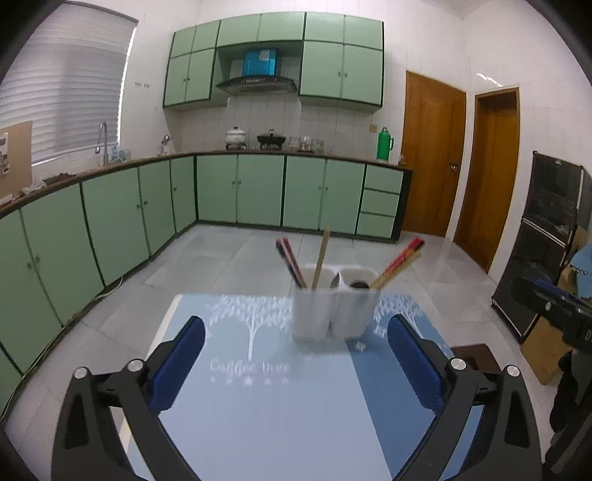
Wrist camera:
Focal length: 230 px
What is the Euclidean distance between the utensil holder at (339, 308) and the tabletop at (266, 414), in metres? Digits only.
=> 0.209
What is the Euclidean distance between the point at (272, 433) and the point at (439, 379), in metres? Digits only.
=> 0.272
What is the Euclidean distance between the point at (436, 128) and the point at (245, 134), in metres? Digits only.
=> 2.254
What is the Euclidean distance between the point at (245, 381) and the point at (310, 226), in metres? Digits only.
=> 1.982
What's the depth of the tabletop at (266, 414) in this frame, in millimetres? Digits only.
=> 257
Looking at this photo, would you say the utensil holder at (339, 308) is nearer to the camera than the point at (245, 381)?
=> no
